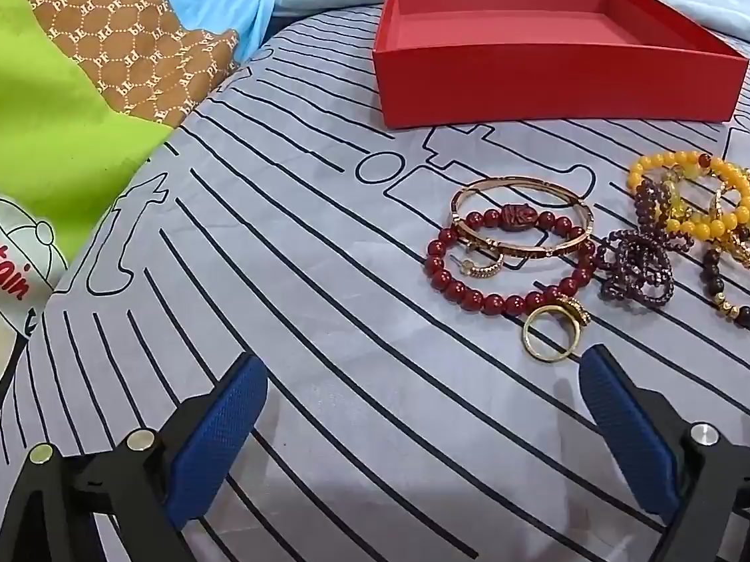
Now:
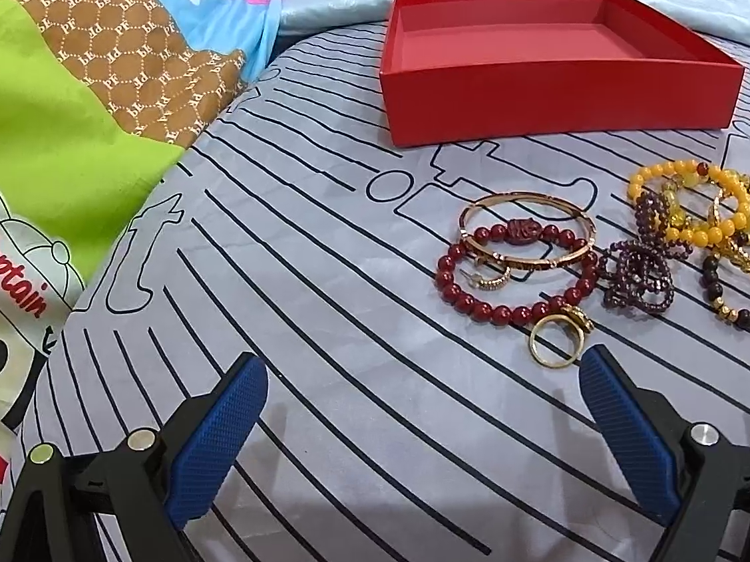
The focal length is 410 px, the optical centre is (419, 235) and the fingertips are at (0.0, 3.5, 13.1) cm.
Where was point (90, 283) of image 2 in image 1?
[72, 264]
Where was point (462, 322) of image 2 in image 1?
[452, 310]
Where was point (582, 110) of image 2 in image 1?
[581, 96]
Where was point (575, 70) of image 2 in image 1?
[574, 53]
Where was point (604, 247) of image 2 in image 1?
[602, 236]
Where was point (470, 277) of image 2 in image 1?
[461, 264]
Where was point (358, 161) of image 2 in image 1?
[349, 142]
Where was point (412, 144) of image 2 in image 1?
[405, 126]
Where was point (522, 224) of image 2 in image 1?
[517, 210]
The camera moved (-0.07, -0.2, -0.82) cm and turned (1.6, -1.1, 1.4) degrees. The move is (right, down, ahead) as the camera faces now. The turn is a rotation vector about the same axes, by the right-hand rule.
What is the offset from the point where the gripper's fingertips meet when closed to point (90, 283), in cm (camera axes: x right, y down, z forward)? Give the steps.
In image 1: (72, 264)
Lens distortion: too large to triangulate
Depth by eye ≈ 19.1 cm
Right of the camera ≈ -20.3 cm
Down from the camera ≈ 3.0 cm
Offset = (right, down, depth) - fingertips = (-20.3, 3.0, 19.1) - (0.0, 3.5, 13.1) = (-20.3, -0.5, 6.0) cm
Would closing now pinch that exact spot? no
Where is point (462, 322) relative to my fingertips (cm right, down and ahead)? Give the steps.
In image 1: (452, 310)
Lens distortion: small
Corrected for the turn = (452, 310) rotated by (-1.6, 1.1, -1.4) degrees = (462, 321)
Parallax in y = 321 - 322 = -1 px, too small to triangulate
Depth by eye ≈ 15.7 cm
Right of the camera = (x - centre x) × depth / focal length = (462 - 419) × 15.7 / 410 = 1.6 cm
Down from the camera = (y - centre y) × depth / focal length = (322 - 235) × 15.7 / 410 = 3.3 cm
Offset = (right, down, depth) - fingertips = (1.6, 3.3, 15.7) - (0.0, 3.5, 13.1) = (1.6, -0.2, 2.6) cm
Would closing now pinch that exact spot? no
